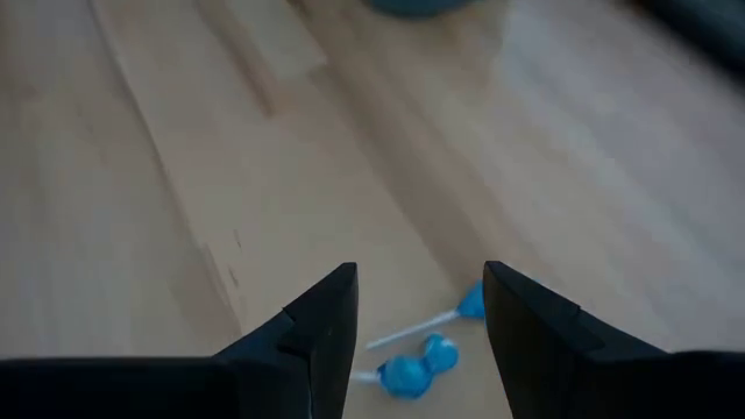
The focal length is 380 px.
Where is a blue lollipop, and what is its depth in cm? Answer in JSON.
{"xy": [404, 376], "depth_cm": 17.2}
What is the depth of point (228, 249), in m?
0.213
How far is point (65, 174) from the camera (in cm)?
23.2
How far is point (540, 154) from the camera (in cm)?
24.8
